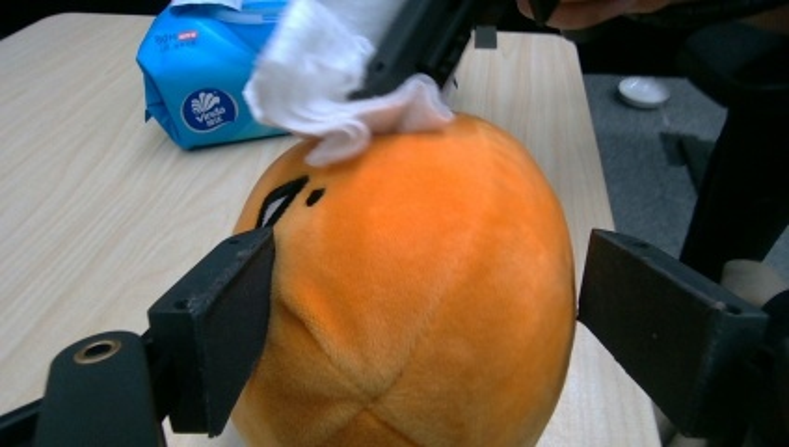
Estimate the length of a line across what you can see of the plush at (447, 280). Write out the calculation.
True size: about 6.5 cm
Edges: (274, 280), (574, 280)
Size in pixels = 574 - 274 = 300 px
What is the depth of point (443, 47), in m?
0.111
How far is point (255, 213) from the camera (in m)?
0.102
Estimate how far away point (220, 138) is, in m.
0.282
